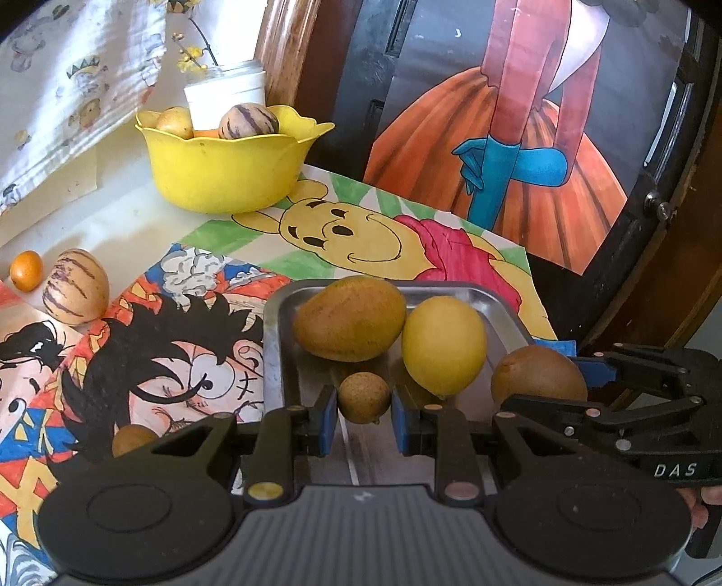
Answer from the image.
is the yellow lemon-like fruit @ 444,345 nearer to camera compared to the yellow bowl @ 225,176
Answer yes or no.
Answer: yes
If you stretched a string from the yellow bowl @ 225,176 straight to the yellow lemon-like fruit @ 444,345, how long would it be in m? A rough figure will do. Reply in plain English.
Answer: Straight-line distance, the yellow bowl @ 225,176 to the yellow lemon-like fruit @ 444,345: 0.24 metres.
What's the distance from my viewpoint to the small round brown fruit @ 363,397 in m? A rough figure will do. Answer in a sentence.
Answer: The small round brown fruit @ 363,397 is at a depth of 0.14 metres.
